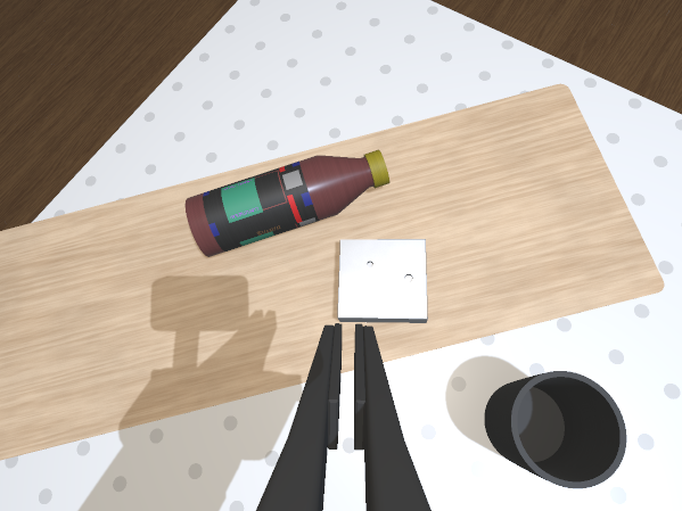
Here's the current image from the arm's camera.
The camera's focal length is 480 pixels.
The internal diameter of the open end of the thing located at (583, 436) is 5 cm.
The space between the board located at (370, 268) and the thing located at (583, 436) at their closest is 7 cm.
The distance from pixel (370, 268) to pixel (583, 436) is 19 cm.
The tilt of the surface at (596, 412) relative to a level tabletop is 90 deg.
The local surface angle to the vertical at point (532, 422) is 90 deg.
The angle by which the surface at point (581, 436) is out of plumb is 1 deg.
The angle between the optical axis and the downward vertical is 19 deg.
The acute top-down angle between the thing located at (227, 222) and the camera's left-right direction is 17 deg.
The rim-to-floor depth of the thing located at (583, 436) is 9 cm.
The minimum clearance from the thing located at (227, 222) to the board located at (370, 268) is 2 cm.
